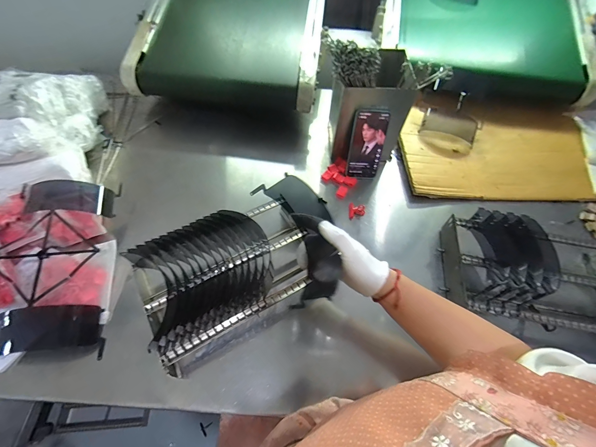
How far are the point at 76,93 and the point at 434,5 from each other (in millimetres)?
1039

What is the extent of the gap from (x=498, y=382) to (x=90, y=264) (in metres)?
0.613

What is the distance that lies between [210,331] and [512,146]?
898mm

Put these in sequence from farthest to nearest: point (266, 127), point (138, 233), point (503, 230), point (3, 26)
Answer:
point (3, 26) → point (266, 127) → point (138, 233) → point (503, 230)

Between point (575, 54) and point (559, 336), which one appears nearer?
point (559, 336)

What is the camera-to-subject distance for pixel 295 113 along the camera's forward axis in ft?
2.328

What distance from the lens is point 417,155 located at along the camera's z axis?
70.8 centimetres

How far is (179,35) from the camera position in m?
0.744

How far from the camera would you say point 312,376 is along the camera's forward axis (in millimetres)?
897

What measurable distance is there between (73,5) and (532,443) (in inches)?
76.31

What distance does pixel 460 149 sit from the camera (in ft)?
2.434

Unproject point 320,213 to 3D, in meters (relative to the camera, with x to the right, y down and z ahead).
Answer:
(0.053, -0.025, 0.665)

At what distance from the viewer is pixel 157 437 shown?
106.7cm

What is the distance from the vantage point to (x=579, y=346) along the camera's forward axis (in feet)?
1.720

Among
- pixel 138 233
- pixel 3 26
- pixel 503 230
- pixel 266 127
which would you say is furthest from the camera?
pixel 3 26

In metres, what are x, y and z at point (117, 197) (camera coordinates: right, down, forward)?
(-0.386, -0.056, 0.594)

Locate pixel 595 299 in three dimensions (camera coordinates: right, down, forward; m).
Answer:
(0.591, 0.150, 0.551)

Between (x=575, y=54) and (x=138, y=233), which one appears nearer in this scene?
(x=138, y=233)

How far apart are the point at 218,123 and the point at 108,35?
1.141m

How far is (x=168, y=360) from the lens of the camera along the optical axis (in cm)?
40.6

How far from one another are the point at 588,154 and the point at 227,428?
3.580 feet

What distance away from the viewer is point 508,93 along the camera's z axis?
2.878 ft
